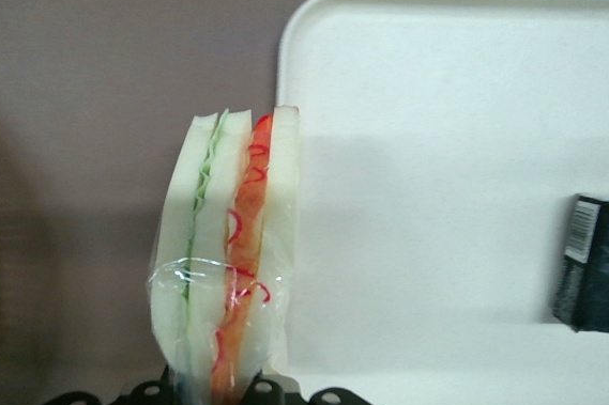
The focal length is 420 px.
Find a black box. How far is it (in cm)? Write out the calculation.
Pixel: (582, 263)
Edges: (580, 196), (580, 330)
Size in the image = 330 - 196 = 134 px
Physical size: about 7.4 cm
Distance = focal length * physical size / size in the image = 420 * 7.4 / 134 = 23.2 cm
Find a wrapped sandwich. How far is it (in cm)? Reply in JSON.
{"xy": [229, 263], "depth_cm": 12.9}
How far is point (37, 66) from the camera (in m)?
0.249
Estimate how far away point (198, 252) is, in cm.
13.0
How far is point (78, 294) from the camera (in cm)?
27.5
